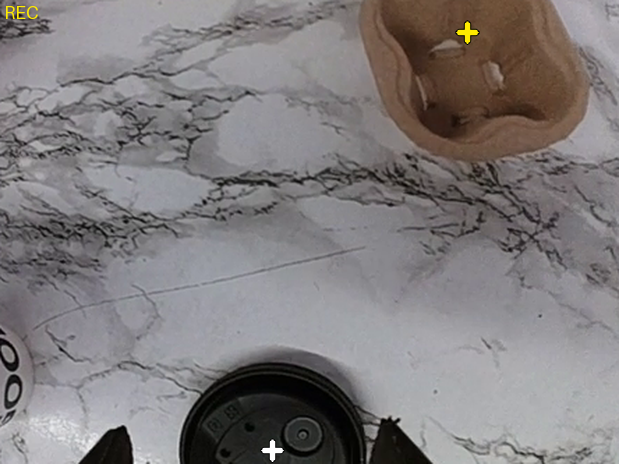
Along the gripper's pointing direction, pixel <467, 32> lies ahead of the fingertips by 7.3 in.
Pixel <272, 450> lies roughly 4.7 in from the fingertips.
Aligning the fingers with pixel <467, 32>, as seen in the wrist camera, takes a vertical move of 2.9 in up.
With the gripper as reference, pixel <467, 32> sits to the right.
